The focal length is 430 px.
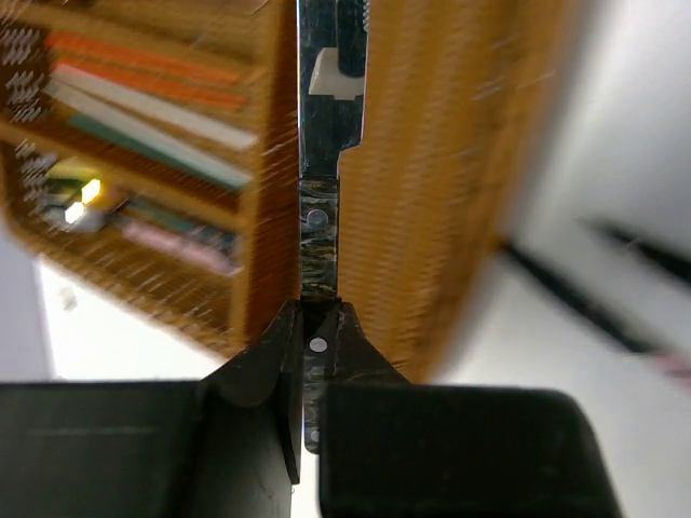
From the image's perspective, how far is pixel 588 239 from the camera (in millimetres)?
223

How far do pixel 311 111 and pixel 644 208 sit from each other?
0.621 feet

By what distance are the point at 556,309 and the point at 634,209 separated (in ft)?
0.219

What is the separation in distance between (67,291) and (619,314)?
532 mm

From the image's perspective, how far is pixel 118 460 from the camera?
0.031 meters

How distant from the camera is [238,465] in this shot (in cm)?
5.4

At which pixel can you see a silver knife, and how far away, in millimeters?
[320, 215], 117 millimeters

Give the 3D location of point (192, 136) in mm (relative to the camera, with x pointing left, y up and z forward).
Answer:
(105, 92, 307)

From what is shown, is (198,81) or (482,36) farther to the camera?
(198,81)

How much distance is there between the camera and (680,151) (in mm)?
194

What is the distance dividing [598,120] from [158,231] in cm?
31.5

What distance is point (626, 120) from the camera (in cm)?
19.9

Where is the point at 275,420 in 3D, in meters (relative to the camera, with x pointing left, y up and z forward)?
(0.009, -0.024, 0.063)

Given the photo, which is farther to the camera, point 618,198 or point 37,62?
point 37,62

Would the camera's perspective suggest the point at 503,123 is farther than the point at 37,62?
No

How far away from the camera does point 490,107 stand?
21.6 centimetres

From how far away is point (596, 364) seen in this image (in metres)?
0.243

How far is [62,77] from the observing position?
0.347 metres
